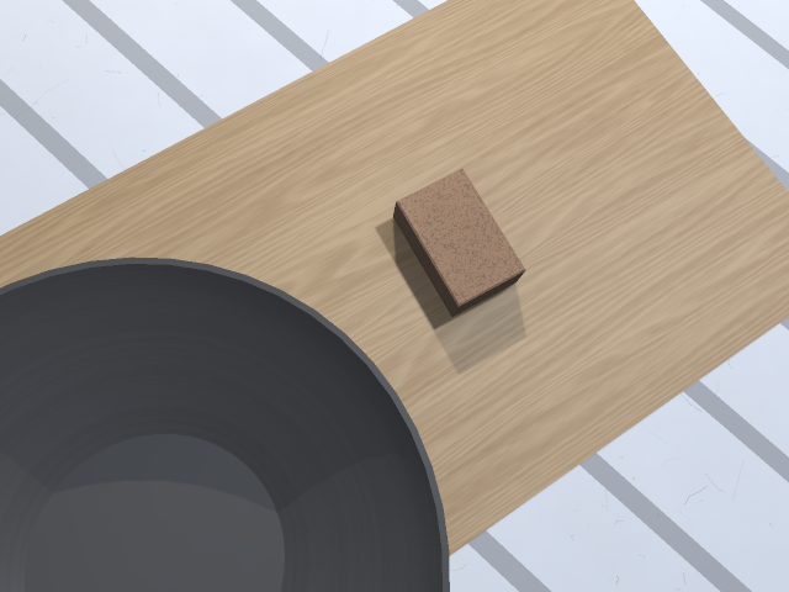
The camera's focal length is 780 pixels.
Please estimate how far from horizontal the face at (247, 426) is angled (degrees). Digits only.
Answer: 37
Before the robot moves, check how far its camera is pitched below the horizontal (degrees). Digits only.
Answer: 74
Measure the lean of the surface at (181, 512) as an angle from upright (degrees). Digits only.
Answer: 90
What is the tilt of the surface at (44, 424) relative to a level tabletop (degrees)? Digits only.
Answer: 38
